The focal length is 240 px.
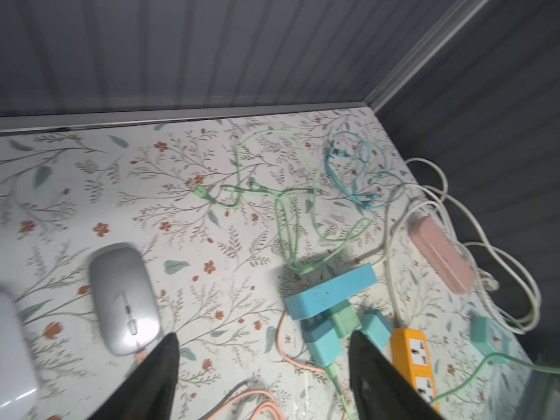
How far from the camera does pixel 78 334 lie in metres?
0.23

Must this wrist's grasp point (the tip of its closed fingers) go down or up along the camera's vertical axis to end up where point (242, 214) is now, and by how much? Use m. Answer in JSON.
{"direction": "up", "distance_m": 0.043}

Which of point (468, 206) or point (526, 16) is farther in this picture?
point (468, 206)

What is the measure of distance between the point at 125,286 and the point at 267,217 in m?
0.22

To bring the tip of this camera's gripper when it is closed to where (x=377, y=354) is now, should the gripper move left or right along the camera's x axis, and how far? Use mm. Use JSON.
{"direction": "right", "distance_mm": 39}

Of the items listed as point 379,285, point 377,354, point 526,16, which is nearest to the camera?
point 377,354

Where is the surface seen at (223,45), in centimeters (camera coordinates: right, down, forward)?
(-9.0, -24.2, 36.4)

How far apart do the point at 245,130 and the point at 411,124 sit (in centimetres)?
51.5

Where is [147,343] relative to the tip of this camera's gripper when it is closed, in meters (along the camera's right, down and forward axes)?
(-0.139, 0.088, 0.154)

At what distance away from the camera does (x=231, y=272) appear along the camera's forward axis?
1.098 feet

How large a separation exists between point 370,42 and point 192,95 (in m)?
0.40

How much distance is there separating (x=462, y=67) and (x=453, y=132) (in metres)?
0.14

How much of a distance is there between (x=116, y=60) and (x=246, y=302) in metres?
0.36

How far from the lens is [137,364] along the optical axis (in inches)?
9.72

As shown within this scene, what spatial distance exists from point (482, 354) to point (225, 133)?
66.1 centimetres

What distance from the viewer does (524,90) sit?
1.729 ft

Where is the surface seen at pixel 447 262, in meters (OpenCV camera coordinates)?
(0.356, 0.105, 0.536)

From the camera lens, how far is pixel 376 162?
2.025 ft

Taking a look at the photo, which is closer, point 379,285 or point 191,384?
point 191,384

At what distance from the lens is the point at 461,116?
0.61 meters

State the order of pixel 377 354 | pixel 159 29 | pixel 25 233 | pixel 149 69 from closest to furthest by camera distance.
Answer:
pixel 377 354 → pixel 25 233 → pixel 159 29 → pixel 149 69

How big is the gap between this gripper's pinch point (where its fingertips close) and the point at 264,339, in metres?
0.25

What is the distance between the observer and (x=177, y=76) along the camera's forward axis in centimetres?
36.8

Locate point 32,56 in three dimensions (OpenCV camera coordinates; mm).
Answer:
(-291, -168, 254)

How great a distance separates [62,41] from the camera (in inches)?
10.07

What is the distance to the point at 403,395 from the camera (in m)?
0.07

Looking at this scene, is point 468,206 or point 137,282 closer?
point 137,282
